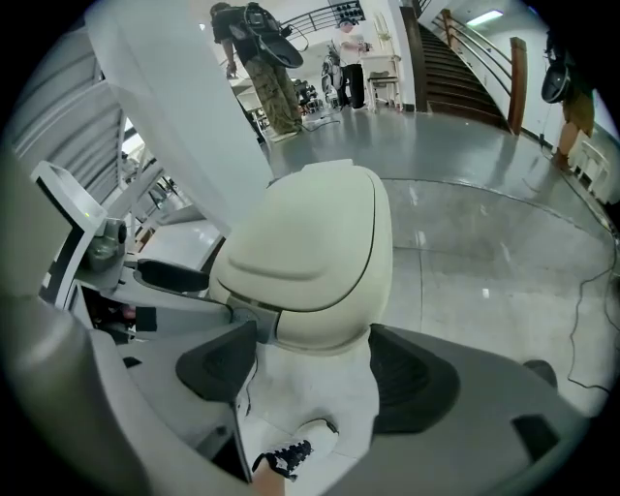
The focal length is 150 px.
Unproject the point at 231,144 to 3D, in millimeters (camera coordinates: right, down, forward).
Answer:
(-239, -308, 347)

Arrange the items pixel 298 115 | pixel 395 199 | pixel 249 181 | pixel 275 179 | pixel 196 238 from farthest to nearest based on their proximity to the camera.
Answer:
pixel 298 115
pixel 196 238
pixel 275 179
pixel 249 181
pixel 395 199

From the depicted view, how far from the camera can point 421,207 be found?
0.36 meters

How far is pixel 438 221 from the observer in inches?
14.37

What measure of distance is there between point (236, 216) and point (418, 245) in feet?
2.14

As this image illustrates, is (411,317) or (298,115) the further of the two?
(298,115)

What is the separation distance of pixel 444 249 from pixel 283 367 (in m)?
0.72

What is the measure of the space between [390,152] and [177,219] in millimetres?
1578

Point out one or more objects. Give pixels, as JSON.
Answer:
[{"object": "lid", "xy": [304, 257]}]

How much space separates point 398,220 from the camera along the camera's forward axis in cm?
42.7

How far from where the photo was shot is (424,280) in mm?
427

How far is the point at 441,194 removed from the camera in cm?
30.2

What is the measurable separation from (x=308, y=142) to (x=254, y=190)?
0.65 meters

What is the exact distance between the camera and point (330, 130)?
37.70 inches

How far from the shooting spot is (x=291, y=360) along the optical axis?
16.52 inches

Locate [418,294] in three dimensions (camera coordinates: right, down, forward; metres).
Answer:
(0.364, 0.156, 0.411)

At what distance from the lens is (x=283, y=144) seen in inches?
40.62
